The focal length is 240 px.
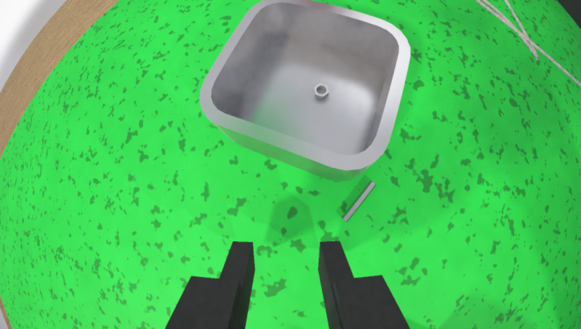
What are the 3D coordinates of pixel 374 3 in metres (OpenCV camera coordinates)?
(0.079, -0.152, 0.185)

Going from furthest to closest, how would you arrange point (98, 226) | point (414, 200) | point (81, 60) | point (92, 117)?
1. point (81, 60)
2. point (92, 117)
3. point (98, 226)
4. point (414, 200)

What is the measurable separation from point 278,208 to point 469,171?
0.144 meters

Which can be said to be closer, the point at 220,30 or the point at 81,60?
the point at 220,30

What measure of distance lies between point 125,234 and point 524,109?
37.6cm

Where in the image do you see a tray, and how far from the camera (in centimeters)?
[288, 75], 17.3 centimeters

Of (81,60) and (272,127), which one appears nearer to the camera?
(272,127)

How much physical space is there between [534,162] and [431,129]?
0.395ft

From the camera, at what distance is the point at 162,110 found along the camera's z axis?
18.3 centimetres

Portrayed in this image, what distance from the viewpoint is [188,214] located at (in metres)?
0.163

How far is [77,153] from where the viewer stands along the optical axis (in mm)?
188

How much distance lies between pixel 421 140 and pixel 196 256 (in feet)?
0.592

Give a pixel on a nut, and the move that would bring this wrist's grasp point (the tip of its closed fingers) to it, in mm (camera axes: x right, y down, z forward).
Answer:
(321, 87), offset (24, -108, 31)

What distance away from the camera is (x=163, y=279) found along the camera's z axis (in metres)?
0.155

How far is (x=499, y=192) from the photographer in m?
0.142

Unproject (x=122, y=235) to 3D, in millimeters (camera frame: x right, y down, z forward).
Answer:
(-141, 60, 165)

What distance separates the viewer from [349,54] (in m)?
0.172

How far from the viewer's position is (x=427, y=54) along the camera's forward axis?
17.0 centimetres

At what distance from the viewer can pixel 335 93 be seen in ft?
0.547
